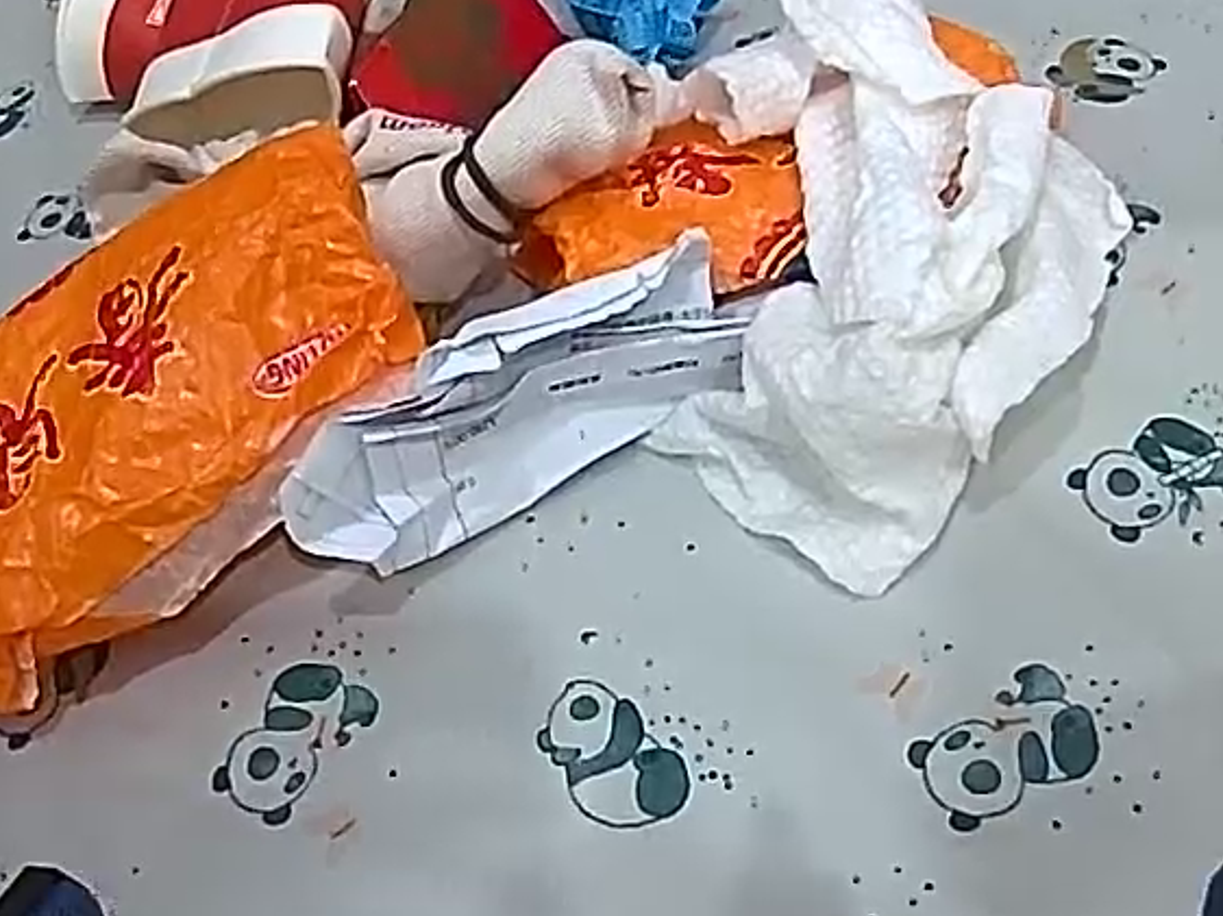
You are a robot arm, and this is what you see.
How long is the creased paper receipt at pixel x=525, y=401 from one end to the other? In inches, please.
3.9
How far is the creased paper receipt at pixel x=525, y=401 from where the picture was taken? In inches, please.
10.7
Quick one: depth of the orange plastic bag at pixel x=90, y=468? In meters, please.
0.253
